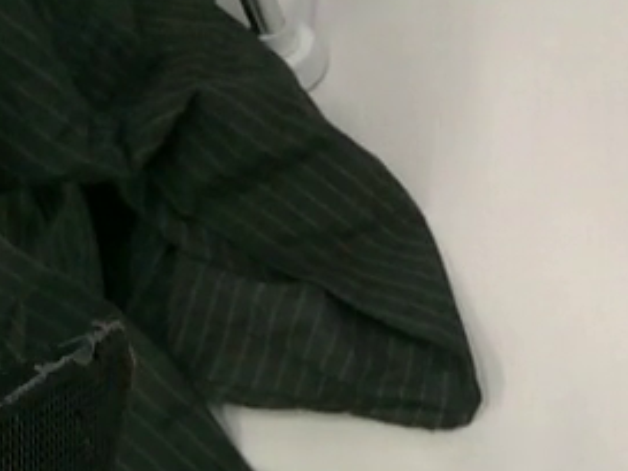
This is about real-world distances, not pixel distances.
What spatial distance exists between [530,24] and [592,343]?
264 millimetres

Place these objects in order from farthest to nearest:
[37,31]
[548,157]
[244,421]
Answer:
[548,157], [244,421], [37,31]

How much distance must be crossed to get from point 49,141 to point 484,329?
0.826 feet

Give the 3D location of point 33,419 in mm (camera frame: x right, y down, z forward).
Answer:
(-34, 23, 117)

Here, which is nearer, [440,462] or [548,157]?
[440,462]

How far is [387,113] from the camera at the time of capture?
2.036ft

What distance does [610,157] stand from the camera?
55.8 centimetres

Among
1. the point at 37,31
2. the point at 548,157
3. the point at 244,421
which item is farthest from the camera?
the point at 548,157

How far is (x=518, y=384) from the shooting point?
485 mm

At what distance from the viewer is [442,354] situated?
487 millimetres

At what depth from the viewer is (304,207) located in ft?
1.705

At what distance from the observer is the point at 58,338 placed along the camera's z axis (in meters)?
0.459

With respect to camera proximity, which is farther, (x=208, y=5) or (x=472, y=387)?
(x=208, y=5)

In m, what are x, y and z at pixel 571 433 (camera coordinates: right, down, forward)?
(0.135, 0.104, 0.463)

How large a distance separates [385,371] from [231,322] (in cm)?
8.9

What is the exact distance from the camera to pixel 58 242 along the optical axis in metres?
0.561

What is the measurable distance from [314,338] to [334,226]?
68 millimetres

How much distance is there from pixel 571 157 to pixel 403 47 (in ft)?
0.526

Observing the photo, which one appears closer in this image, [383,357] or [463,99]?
[383,357]

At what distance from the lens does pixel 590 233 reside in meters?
0.529

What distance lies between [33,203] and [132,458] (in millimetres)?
208

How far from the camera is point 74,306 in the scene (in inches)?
17.82

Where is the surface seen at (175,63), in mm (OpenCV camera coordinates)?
(-76, -97, 517)
